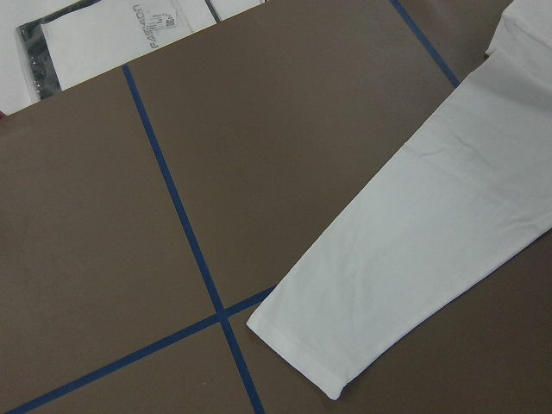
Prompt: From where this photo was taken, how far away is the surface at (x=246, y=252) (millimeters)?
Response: 488 mm

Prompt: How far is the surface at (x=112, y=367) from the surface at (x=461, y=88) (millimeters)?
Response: 557 mm

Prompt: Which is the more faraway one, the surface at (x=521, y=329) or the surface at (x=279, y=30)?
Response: the surface at (x=279, y=30)

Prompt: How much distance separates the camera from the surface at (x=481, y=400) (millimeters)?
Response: 414 mm

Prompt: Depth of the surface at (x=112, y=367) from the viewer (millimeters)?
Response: 460 mm

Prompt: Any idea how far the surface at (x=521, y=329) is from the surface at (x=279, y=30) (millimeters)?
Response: 497 mm

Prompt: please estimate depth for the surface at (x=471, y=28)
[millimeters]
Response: 559 mm

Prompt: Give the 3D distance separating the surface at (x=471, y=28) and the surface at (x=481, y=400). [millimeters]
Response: 479 mm

